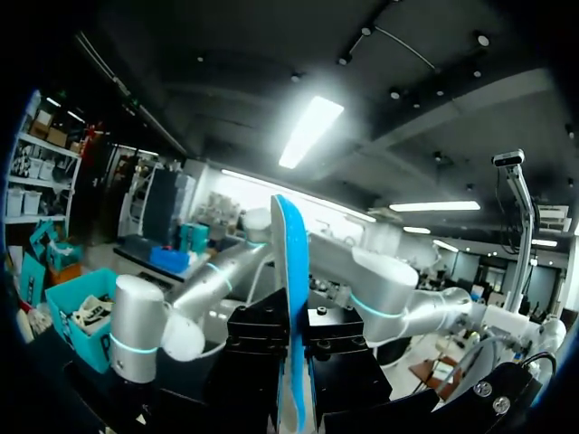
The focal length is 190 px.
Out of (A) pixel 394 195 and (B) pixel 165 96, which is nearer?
(B) pixel 165 96

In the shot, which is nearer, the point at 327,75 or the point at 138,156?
the point at 327,75

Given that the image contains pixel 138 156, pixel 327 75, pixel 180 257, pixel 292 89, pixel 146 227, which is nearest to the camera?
pixel 180 257

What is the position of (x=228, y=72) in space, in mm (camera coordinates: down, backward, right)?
(-2219, -2073, -984)

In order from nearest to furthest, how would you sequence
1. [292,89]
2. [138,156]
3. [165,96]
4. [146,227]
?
[146,227] < [292,89] < [165,96] < [138,156]

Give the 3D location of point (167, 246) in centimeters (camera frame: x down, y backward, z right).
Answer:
(24.8, -162.5, -128.8)

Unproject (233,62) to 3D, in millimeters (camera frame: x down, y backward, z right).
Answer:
(-2211, -1866, -845)

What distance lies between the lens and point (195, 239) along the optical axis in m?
1.98

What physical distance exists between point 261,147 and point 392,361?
4825 mm

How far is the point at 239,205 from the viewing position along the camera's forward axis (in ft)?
16.30

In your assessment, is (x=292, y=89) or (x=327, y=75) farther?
(x=292, y=89)

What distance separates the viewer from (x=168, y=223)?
5.382 feet

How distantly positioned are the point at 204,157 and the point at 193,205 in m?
1.42

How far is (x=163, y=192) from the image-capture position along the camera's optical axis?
1.63 metres

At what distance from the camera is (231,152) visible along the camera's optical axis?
497.8cm

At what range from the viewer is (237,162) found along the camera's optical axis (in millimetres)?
5010

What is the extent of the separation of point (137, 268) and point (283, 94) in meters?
2.86

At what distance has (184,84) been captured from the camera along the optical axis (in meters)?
2.32

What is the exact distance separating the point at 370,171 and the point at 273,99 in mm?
2506

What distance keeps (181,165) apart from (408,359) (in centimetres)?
685.6

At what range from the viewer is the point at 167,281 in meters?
1.24

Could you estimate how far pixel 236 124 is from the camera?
11.616 feet

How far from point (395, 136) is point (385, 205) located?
10.597 ft
